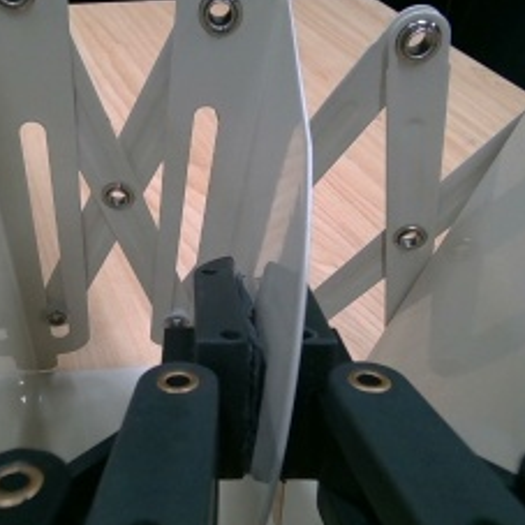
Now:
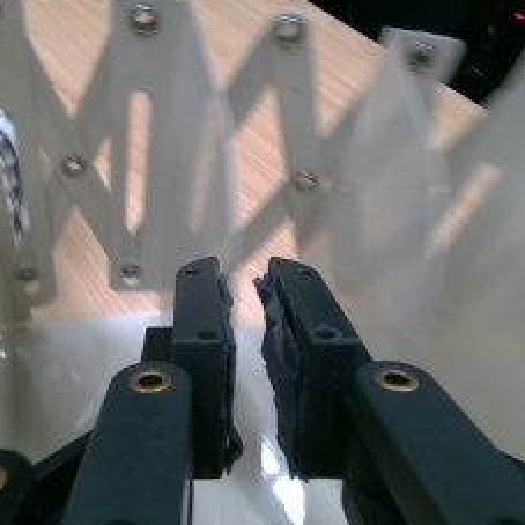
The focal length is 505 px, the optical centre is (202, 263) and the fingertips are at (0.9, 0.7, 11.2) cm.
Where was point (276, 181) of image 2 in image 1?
[372, 236]
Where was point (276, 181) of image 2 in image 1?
[372, 236]
